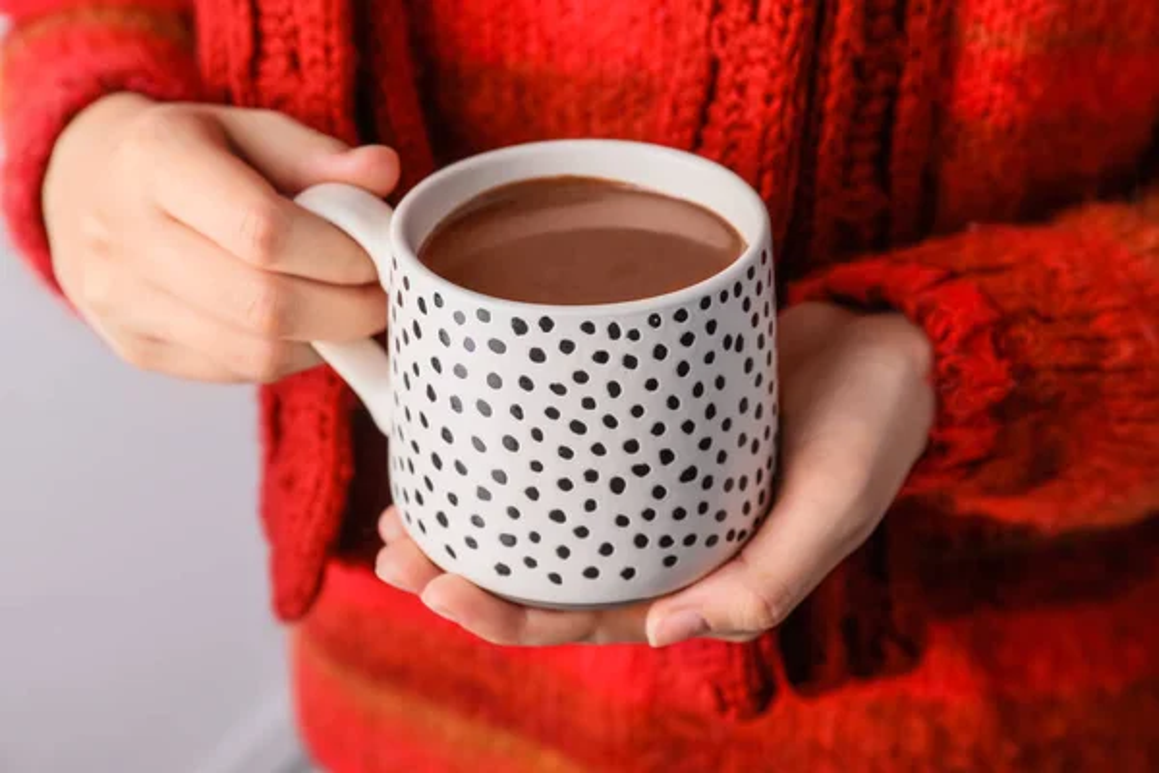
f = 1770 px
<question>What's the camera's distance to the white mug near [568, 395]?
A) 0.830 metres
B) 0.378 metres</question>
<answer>B) 0.378 metres</answer>
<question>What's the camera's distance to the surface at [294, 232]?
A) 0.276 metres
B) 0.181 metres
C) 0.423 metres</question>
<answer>C) 0.423 metres</answer>
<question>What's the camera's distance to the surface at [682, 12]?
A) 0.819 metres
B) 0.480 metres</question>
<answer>B) 0.480 metres</answer>
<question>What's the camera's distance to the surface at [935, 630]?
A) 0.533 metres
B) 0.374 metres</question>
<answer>A) 0.533 metres</answer>
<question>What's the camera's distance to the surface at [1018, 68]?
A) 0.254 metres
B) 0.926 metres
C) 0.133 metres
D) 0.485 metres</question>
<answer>D) 0.485 metres</answer>
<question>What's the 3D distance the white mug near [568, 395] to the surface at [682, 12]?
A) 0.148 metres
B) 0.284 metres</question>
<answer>A) 0.148 metres</answer>
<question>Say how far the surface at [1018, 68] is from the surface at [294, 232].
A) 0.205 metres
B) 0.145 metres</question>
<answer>A) 0.205 metres</answer>
